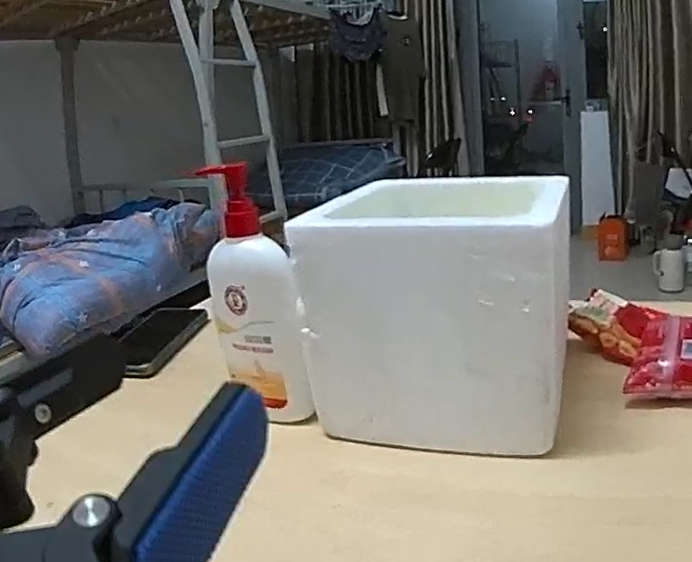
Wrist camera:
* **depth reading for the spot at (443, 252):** 12.8in
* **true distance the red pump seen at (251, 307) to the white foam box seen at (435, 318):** 5.6in
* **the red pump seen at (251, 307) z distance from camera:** 16.2in
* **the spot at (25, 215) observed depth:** 79.8in
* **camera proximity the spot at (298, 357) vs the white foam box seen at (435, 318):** the white foam box seen at (435, 318)
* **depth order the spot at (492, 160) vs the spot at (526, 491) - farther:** the spot at (492, 160)
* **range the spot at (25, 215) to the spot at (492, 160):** 119.5in
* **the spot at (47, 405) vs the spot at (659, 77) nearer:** the spot at (47, 405)
